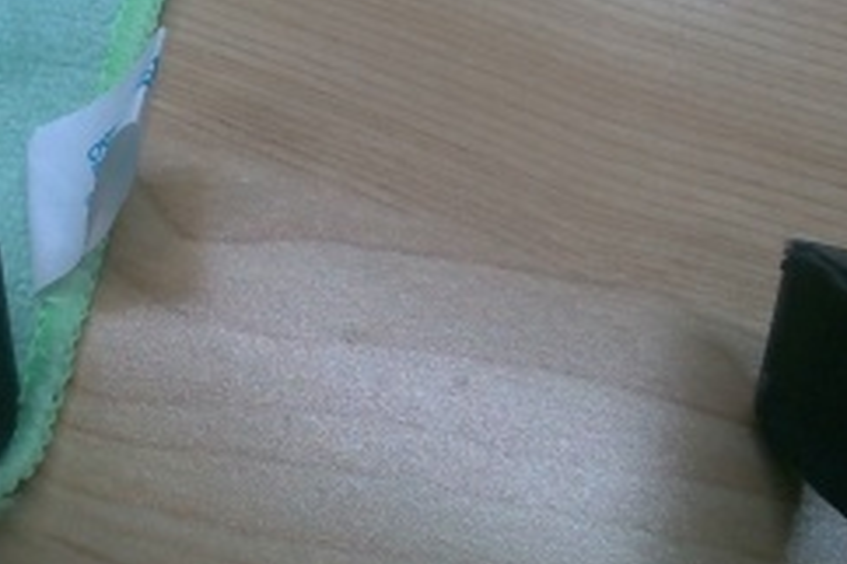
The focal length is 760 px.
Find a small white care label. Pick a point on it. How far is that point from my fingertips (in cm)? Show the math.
Where the fingertips would meet: at (377, 267), depth ≈ 11.2 cm
Small white care label: at (85, 145), depth ≈ 10.7 cm
Ahead = object depth − fingertip depth = 10.7 − 11.2 = -0.5 cm
Right of the fingertips ≈ -4.1 cm
Down from the fingertips ≈ -1.7 cm
Total distance = √(ahead² + right² + down²) = √((-0.5)² + (-4.1)² + (-1.7)²) = 4.5 cm
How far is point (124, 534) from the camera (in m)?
0.09
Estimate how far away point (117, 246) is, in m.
0.11
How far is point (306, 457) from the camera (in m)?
0.10
